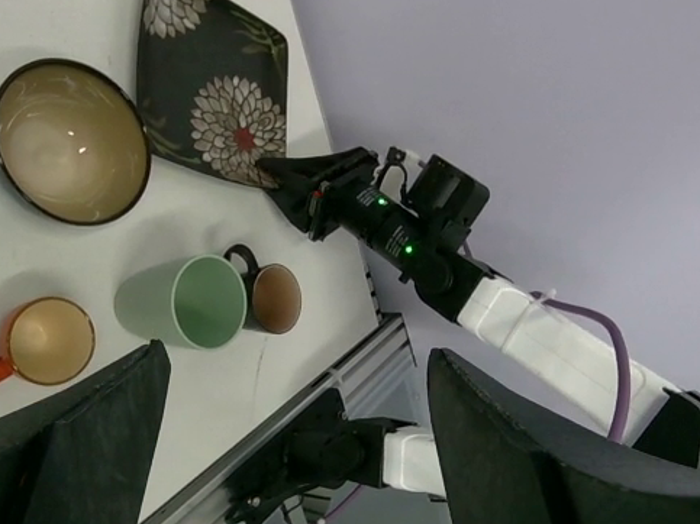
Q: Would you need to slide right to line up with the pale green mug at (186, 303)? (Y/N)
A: N
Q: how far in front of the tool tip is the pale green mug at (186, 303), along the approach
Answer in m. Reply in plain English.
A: Counting only the direction the gripper points, the pale green mug at (186, 303) is ahead of the jaw tips by 0.238 meters.
